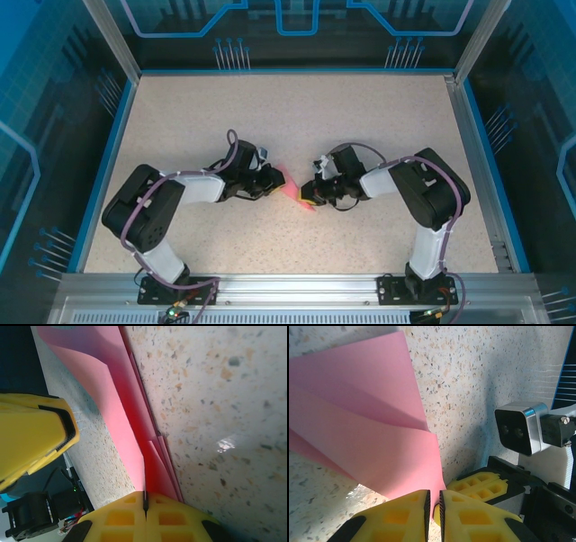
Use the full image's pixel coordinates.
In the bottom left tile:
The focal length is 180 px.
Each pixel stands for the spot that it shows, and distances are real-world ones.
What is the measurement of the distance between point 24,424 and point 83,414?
12.1 cm

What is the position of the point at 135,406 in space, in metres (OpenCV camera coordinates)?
(-0.004, -0.014, 0.084)

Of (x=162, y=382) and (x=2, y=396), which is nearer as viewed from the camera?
(x=162, y=382)

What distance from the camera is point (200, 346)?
0.049 m

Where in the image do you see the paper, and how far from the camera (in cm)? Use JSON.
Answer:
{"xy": [130, 425], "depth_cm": 8.9}

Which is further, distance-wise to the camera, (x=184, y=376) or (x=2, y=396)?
(x=2, y=396)

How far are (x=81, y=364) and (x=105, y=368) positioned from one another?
0.95 inches

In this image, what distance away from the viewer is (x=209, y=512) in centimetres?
6.5

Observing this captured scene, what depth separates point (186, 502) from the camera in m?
0.076

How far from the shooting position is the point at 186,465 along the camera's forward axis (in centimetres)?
6.9

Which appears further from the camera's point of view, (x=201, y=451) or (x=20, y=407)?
(x=20, y=407)

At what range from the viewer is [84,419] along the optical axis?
203mm

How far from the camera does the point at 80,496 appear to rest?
41.6 centimetres

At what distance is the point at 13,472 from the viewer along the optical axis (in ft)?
0.273

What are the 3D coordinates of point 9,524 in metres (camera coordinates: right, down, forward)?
(-0.260, 0.171, 0.336)

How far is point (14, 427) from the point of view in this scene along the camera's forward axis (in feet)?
0.264

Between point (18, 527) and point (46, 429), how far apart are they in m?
0.364

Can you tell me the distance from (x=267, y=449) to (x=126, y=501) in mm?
58
